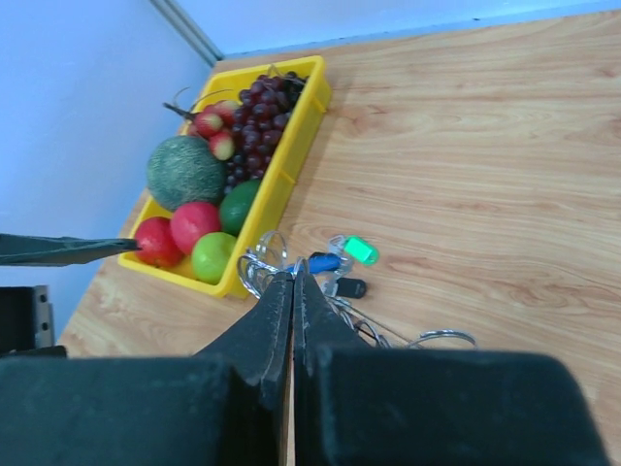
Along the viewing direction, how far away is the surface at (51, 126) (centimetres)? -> roughly 70.3 centimetres
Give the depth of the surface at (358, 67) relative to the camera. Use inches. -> roughly 25.3 inches
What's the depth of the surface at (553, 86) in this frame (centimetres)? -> roughly 46.1 centimetres
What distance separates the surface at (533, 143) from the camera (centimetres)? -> roughly 44.4 centimetres
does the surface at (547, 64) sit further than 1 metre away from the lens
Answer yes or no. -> no
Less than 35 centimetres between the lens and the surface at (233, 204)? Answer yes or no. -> no
